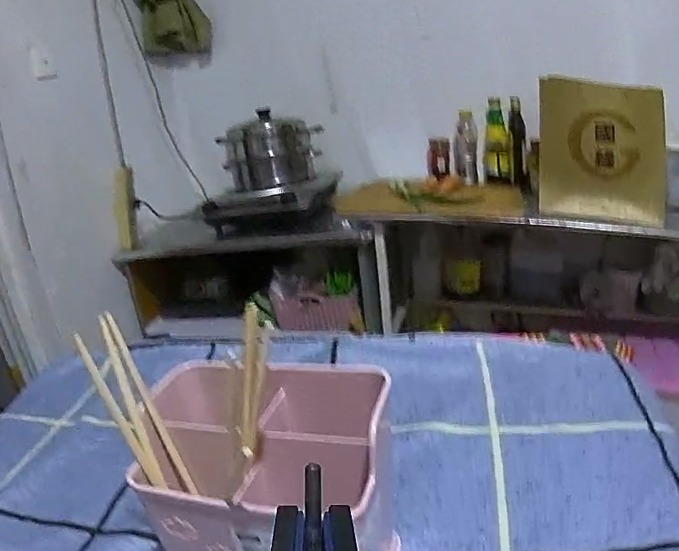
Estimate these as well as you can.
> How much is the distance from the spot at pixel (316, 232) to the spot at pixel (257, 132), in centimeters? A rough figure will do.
35 cm
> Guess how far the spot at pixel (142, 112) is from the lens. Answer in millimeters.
Estimated at 1505 mm.
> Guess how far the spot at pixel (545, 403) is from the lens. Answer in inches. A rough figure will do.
The depth is 19 in.
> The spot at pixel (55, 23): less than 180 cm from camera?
yes
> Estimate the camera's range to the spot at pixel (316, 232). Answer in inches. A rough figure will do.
It's about 49 in away.
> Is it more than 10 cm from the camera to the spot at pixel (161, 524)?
yes
